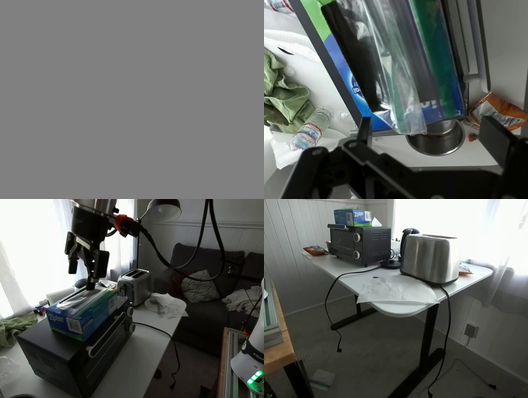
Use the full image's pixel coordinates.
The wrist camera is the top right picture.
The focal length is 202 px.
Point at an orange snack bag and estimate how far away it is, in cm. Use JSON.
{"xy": [505, 112], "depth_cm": 49.4}
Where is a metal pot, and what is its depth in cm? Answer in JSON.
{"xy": [438, 141], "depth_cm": 57.1}
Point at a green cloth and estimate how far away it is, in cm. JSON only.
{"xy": [268, 75], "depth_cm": 56.0}
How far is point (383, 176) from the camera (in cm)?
8.4
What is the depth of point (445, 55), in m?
0.201
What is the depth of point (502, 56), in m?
0.457
